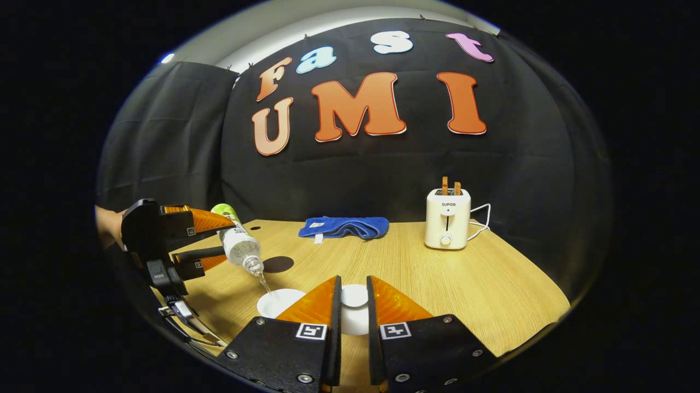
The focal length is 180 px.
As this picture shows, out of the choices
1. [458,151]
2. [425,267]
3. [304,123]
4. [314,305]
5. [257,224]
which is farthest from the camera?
[257,224]

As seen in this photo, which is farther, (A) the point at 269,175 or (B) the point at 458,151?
(A) the point at 269,175

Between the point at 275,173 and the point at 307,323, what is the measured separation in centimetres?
80.1

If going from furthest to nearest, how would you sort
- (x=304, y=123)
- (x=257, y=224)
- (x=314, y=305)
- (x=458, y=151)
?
1. (x=257, y=224)
2. (x=304, y=123)
3. (x=458, y=151)
4. (x=314, y=305)

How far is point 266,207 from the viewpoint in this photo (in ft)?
2.763

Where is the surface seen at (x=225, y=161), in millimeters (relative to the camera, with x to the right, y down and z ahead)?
(-811, -293, 877)

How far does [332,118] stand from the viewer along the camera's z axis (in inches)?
23.67

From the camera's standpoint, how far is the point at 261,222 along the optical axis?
0.866 metres

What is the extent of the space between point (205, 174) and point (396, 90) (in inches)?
42.92

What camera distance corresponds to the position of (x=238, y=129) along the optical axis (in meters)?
0.795

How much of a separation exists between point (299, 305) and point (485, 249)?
440 millimetres

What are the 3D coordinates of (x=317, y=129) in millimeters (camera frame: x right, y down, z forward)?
(-137, -328, 634)

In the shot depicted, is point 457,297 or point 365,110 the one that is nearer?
point 457,297

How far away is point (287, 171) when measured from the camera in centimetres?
73.8

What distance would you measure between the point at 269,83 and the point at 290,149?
52.9 centimetres

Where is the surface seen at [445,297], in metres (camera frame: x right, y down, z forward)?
(0.158, 0.182, 0.217)

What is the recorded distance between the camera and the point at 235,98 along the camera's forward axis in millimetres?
790

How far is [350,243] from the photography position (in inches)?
20.93

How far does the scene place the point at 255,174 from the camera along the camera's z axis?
2.653 feet

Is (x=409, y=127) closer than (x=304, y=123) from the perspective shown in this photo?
Yes

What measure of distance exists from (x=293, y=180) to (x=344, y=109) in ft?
1.325

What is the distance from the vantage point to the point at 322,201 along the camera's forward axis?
0.729 metres

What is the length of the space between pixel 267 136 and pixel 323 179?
399 mm
